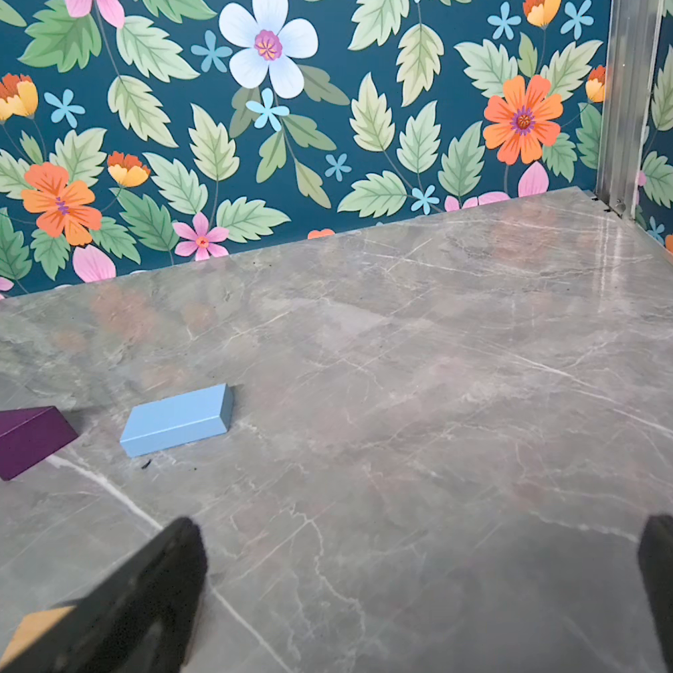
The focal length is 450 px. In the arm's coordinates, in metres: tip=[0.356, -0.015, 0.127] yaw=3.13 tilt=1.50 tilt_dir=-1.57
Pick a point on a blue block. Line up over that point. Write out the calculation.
Blue block: at (190, 417)
Where the gripper would land: below the image
Offset right in the image ~ -0.149 m
Offset up in the image ~ 0.150 m
Image right, in the arm's axes = (cos(yaw), sin(yaw)) = (cos(3.13), sin(3.13)) = (-1.000, 0.012)
Image up, in the arm's axes = (-sin(yaw), cos(yaw)) = (-0.012, -1.000)
Move = offset right * image right + offset up * image up = -0.149 * (-1.000, 0.012) + 0.150 * (-0.012, -1.000) = (0.147, -0.152) m
New position = tip + move = (0.356, -0.015) + (0.147, -0.152) = (0.503, -0.167) m
Length of the move = sqrt(0.147**2 + (-0.152)**2) = 0.211 m
Lined up already (within 0.02 m)? 0.211 >= 0.02, so no
